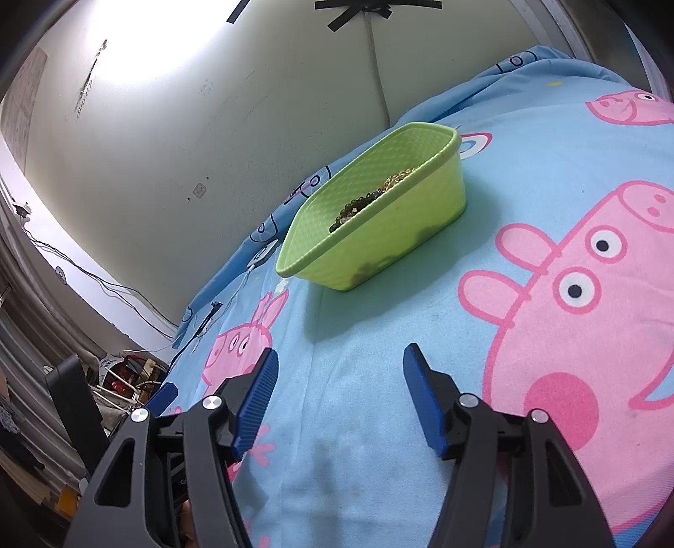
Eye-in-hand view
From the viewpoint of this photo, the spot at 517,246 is 11.6 cm away.
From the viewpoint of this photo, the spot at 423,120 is 31.7 cm away.
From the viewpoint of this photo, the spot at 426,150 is 22.8 cm away.
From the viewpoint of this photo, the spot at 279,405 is 17.8 cm away.
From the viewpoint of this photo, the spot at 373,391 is 13.1 cm away.
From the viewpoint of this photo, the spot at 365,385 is 13.7 cm away.
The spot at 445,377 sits 9.0 cm from the camera.
